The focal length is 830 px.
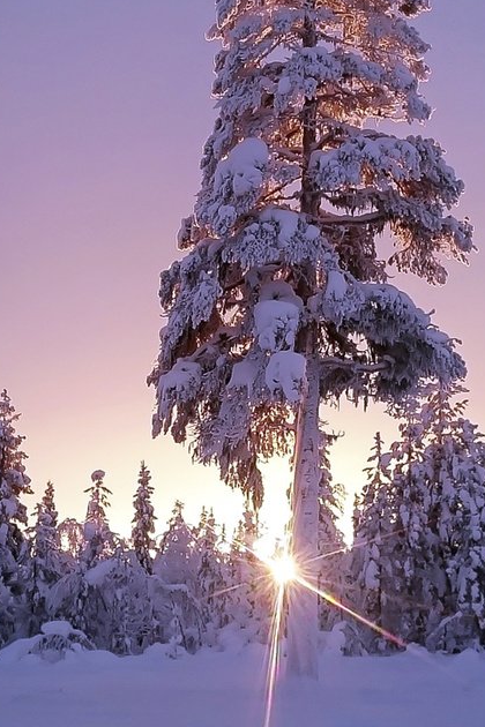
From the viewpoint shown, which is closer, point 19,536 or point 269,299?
point 269,299

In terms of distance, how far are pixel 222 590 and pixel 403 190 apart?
6432 cm

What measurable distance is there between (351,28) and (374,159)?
3.53 metres

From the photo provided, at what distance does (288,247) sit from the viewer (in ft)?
44.1

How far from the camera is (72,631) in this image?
878 inches

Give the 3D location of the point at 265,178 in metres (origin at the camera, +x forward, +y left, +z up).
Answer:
(14.38, -0.39, 3.23)

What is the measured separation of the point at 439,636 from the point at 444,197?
2241 cm

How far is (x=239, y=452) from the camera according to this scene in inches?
618

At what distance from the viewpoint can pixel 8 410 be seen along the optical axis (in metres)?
35.5

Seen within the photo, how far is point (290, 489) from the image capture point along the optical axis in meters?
14.6

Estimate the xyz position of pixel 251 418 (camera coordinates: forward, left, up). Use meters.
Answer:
(14.91, -0.15, -0.97)

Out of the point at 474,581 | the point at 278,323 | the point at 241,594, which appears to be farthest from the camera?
the point at 241,594

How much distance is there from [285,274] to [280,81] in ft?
11.0

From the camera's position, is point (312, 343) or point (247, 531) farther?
point (247, 531)

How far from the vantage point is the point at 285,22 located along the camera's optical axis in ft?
47.8

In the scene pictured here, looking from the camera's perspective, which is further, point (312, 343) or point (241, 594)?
point (241, 594)

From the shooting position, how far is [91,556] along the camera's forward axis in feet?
127

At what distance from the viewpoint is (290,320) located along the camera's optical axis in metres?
13.1

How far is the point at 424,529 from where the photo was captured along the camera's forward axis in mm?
34044

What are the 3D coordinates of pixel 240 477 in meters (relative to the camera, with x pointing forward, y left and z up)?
(16.03, 0.03, -2.16)

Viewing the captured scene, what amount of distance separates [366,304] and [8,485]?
974 inches

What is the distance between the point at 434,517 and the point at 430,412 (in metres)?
4.30

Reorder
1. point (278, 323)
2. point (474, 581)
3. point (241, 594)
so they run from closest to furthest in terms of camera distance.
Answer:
point (278, 323) → point (474, 581) → point (241, 594)
